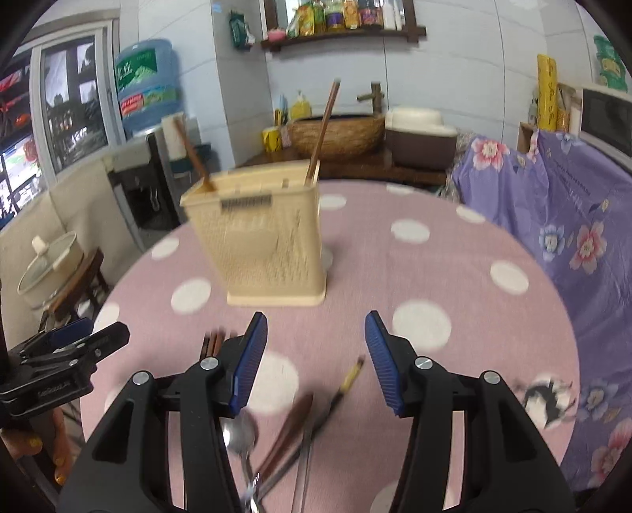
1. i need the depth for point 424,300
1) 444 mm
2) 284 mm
2
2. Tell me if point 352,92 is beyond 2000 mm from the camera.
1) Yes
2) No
2
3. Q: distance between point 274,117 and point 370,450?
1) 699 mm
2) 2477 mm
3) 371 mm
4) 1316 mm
4
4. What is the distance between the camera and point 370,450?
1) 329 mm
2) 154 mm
2
